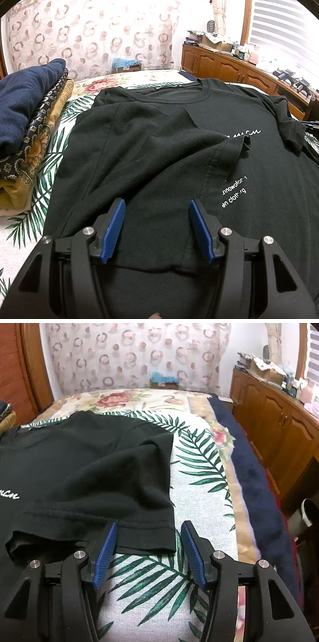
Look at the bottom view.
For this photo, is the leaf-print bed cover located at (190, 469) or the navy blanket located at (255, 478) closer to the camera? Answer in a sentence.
Of the navy blanket located at (255, 478) and the leaf-print bed cover located at (190, 469), the one nearer the lens is the leaf-print bed cover.
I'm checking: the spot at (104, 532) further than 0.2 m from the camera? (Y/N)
N
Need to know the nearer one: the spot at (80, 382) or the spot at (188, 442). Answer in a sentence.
From the camera's viewpoint, the closer of the spot at (80, 382) and the spot at (188, 442) is the spot at (188, 442).
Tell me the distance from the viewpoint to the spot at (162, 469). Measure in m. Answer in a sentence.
The spot at (162, 469) sits 0.156 m from the camera.
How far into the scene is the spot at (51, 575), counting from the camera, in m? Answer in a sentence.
Measured from the camera, the spot at (51, 575) is 0.057 m away.
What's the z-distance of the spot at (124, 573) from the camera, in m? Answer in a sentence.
In camera coordinates, the spot at (124, 573) has a depth of 0.103 m.
